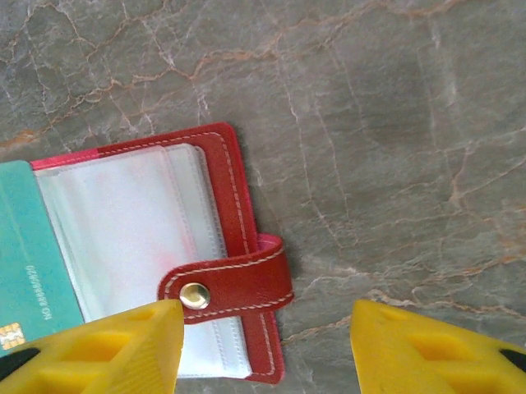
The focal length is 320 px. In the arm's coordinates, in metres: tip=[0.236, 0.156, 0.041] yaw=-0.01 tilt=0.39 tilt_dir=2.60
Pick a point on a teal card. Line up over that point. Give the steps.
Teal card: at (29, 246)
Spot straight below the gripper: (281, 289)
Gap right in the image ≈ -0.104 m
Gap up in the image ≈ 0.004 m
Image right, in the arm's axes = (cos(yaw), sin(yaw)) = (cos(-0.01), sin(-0.01)) = (1.000, -0.010)
Image up, in the arm's axes = (-sin(yaw), cos(yaw)) = (0.010, 1.000)
Move = gap right × image right + gap up × image up = -0.104 × (1.000, -0.010) + 0.004 × (0.010, 1.000) = (-0.104, 0.005) m
Target = tip + move = (0.236, 0.156) + (-0.104, 0.005) = (0.132, 0.161) m
Length of the move = √((-0.104)² + 0.005²) = 0.104 m
Lined up before moving (within 0.02 m)? 0.104 ≥ 0.02, so no
